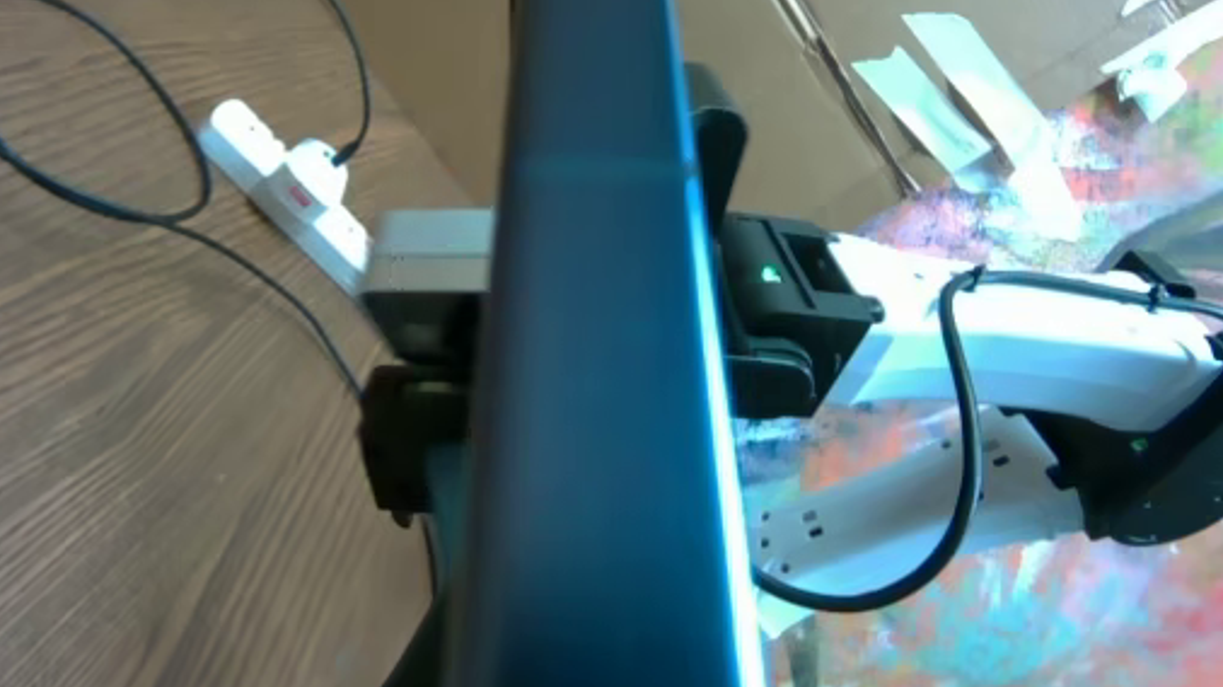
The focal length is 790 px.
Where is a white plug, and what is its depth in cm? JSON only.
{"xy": [291, 182], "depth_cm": 57.4}
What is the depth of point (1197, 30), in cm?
82.5
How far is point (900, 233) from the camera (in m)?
0.95
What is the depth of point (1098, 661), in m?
1.15
